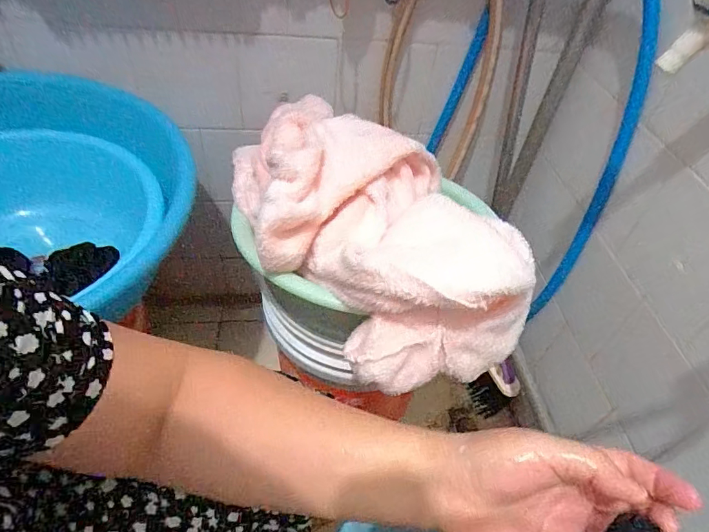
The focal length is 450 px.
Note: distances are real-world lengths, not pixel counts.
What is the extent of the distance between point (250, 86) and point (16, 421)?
0.621 m

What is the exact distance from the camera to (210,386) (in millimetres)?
304

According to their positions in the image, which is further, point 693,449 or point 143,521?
point 693,449

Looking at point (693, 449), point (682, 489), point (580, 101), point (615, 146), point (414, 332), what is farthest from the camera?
point (580, 101)

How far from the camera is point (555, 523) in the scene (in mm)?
270

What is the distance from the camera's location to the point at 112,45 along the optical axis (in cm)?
64.9

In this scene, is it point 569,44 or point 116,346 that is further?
point 569,44

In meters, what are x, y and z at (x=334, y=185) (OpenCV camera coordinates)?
(-0.022, -0.087, 0.481)

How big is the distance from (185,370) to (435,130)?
616 millimetres

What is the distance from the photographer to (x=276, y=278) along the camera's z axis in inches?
18.75

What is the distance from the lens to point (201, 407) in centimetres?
29.2

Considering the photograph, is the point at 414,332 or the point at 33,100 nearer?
the point at 414,332

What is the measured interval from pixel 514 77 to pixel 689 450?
53.8 centimetres

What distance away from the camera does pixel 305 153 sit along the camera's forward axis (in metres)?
0.468

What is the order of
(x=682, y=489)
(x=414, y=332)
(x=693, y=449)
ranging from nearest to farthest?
(x=682, y=489)
(x=414, y=332)
(x=693, y=449)

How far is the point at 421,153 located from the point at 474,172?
0.945 ft

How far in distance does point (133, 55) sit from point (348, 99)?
1.075ft

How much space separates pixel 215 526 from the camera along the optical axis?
34.6 cm

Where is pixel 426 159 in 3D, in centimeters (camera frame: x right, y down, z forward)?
(8.9, -13.2, 55.2)

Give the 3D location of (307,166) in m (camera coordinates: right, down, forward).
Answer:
(-0.048, -0.103, 0.461)

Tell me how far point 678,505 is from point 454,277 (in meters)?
0.201

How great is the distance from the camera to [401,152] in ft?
1.683

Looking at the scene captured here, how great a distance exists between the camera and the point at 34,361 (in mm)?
237
